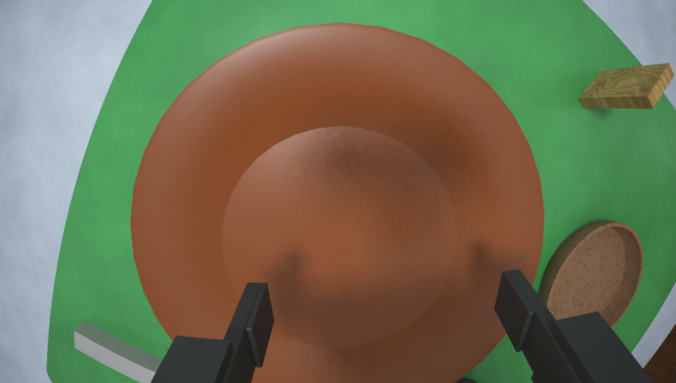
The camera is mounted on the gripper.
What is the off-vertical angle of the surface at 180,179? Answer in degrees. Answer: 74
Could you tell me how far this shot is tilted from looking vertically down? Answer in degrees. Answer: 11
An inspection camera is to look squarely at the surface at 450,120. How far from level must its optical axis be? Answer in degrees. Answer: 74
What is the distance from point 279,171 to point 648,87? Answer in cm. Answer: 17.4
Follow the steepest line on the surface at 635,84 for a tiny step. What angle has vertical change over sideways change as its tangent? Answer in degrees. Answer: 90
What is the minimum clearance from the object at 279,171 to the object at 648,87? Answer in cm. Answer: 5.1
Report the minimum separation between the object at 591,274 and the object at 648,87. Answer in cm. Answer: 6.3
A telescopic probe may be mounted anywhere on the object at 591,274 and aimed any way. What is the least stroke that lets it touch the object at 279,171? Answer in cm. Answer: 1.5
